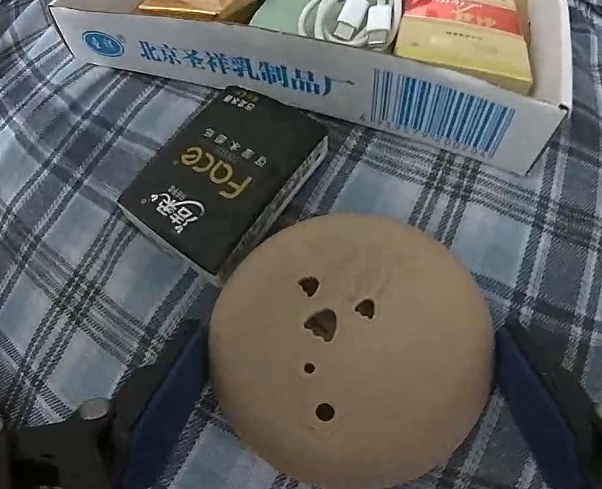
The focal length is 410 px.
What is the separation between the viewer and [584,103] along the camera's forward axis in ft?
0.508

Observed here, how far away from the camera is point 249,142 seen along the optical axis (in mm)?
132

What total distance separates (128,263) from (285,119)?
78 mm

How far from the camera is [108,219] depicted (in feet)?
0.498

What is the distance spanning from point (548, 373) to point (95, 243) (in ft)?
0.514

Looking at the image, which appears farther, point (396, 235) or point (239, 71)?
point (239, 71)

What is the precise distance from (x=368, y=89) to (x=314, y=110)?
2.9cm

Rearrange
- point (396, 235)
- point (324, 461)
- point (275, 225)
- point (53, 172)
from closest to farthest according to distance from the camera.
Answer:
point (324, 461), point (396, 235), point (275, 225), point (53, 172)

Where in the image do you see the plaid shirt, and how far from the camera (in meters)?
[17, 144], 0.170 meters

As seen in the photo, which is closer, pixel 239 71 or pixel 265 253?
pixel 265 253

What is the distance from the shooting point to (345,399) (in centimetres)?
9.9

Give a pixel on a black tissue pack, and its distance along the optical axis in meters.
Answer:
(230, 177), 0.127 meters

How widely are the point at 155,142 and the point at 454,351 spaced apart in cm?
14.1

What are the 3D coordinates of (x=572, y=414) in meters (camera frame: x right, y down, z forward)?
(0.054, 0.036, 0.065)

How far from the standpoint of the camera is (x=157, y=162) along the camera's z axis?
0.444 ft

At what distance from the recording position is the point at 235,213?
0.122 m

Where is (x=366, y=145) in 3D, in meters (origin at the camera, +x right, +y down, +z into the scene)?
(0.025, -0.038, 0.154)

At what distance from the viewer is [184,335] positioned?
0.104m

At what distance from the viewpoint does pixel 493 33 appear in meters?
0.143
